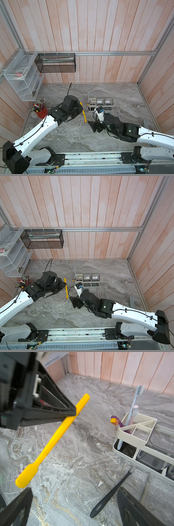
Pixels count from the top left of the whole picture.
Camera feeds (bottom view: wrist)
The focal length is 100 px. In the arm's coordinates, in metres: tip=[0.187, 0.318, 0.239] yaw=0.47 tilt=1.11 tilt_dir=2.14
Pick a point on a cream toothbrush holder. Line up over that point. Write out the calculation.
Cream toothbrush holder: at (132, 439)
Spot straight below the gripper: (91, 507)
Error right in the picture ≈ 0.125 m
Error up in the picture ≈ 0.135 m
Picture right, in the arm's axes = (cos(yaw), sin(yaw)) = (cos(0.47), sin(0.47)) = (0.892, 0.453)
Picture up, in the arm's axes = (-sin(yaw), cos(yaw)) = (-0.453, 0.892)
Move = error right × picture right + error up × picture up = 0.125 × (0.892, 0.453) + 0.135 × (-0.453, 0.892) = (0.050, 0.177) m
Target = tip + move = (0.187, 0.318) + (0.050, 0.177) = (0.237, 0.495) m
Distance to move = √(0.050² + 0.177²) = 0.184 m
Already lined up (within 0.02 m)? 0.184 ≥ 0.02, so no
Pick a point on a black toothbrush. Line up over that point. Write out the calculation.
Black toothbrush: at (110, 496)
Spot straight below the gripper: (91, 507)
Error right in the picture ≈ 0.055 m
Error up in the picture ≈ 0.024 m
Picture right, in the arm's axes = (cos(yaw), sin(yaw)) = (cos(0.47), sin(0.47)) = (0.892, 0.453)
Picture up, in the arm's axes = (-sin(yaw), cos(yaw)) = (-0.453, 0.892)
Move = error right × picture right + error up × picture up = 0.055 × (0.892, 0.453) + 0.024 × (-0.453, 0.892) = (0.038, 0.046) m
Target = tip + move = (0.187, 0.318) + (0.038, 0.046) = (0.225, 0.364) m
Distance to move = √(0.038² + 0.046²) = 0.060 m
Already lined up (within 0.02 m)? 0.060 ≥ 0.02, so no
